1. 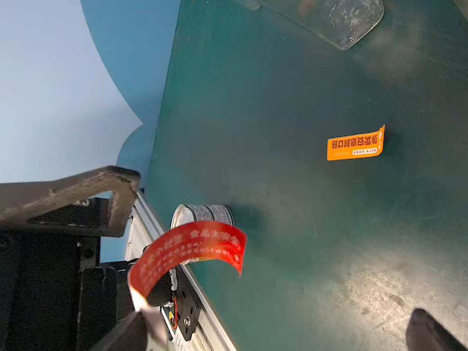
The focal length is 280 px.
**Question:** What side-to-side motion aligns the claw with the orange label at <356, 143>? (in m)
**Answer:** Right by 0.080 m

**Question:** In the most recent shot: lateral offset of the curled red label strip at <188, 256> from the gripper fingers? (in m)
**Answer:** Left by 0.036 m

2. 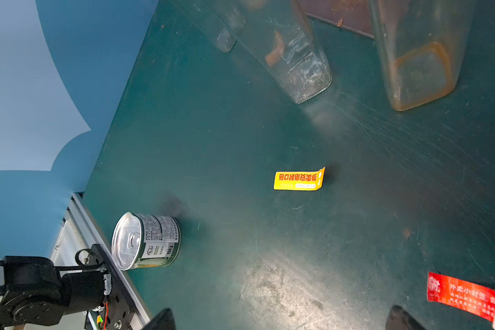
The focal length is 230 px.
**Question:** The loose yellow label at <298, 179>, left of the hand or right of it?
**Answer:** Right

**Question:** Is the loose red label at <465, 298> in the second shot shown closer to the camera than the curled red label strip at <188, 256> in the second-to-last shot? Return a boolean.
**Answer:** False

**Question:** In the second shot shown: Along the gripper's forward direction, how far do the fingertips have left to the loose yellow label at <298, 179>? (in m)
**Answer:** 0.190 m

